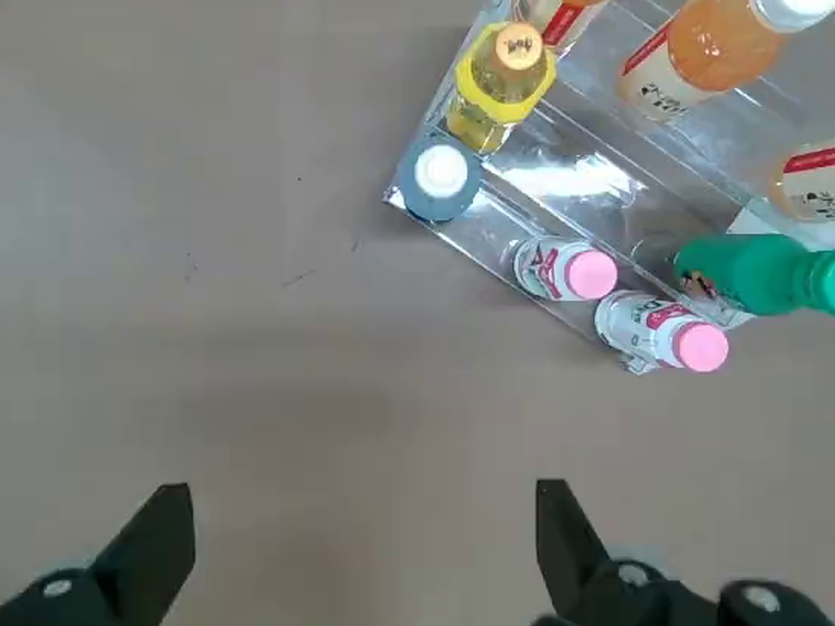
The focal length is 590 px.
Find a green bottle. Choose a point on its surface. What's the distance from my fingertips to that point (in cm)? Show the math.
Where the fingertips would meet: pixel (369, 485), depth ≈ 15.6 cm
Green bottle: pixel (762, 272), depth ≈ 43.6 cm
Ahead = object depth - fingertip depth = 43.6 - 15.6 = 28.0 cm
Right of the fingertips ≈ 27.7 cm
Down from the fingertips ≈ -5.9 cm
Total distance = sqrt(ahead^2 + right^2 + down^2) = sqrt(28.0^2 + 27.7^2 + (-5.9)^2) = 39.8 cm
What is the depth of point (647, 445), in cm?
68.0
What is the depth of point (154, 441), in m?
0.695
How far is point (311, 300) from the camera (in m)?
0.679
